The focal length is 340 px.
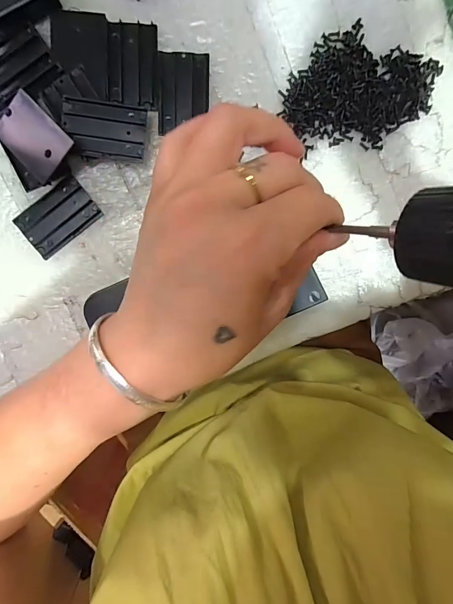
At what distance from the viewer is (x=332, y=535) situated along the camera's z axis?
162 millimetres

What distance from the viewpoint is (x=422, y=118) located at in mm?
253

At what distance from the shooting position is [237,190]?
0.12 meters

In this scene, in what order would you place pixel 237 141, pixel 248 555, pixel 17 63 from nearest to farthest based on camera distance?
pixel 237 141, pixel 248 555, pixel 17 63

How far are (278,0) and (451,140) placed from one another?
0.16 m

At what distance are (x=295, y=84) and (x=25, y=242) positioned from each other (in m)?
0.23

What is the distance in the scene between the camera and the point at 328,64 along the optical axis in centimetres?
24.1

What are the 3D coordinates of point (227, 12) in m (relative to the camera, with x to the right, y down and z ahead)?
(0.001, -0.201, 0.239)

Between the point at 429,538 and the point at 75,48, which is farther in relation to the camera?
the point at 75,48

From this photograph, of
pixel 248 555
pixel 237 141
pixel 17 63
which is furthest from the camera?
pixel 17 63

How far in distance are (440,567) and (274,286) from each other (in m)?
0.13

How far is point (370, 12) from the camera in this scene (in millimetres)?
240

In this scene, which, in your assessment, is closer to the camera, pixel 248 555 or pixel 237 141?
pixel 237 141

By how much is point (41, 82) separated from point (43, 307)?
0.507ft

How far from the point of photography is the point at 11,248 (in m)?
0.25

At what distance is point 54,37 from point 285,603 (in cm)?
34.4

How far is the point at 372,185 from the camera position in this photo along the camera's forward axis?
258 millimetres

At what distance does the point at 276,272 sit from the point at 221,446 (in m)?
0.16

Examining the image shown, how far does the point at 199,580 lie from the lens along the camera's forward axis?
0.16m

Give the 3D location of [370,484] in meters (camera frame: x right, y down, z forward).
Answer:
(0.072, 0.091, 0.171)

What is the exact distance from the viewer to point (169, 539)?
182mm

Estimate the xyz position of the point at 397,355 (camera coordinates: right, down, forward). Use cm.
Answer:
(40.9, 12.8, 82.3)

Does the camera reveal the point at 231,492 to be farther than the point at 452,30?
No
